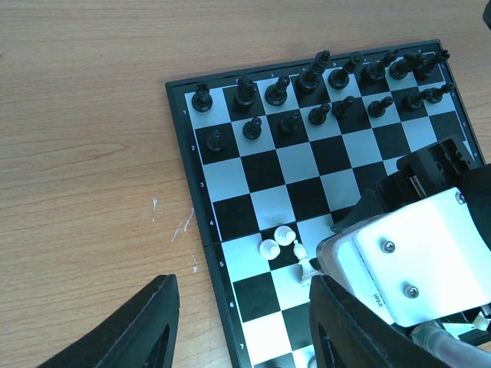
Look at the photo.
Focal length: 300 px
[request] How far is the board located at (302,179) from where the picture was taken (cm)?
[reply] 25.7
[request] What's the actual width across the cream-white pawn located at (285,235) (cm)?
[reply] 1.6
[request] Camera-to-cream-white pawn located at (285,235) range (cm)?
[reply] 23.9
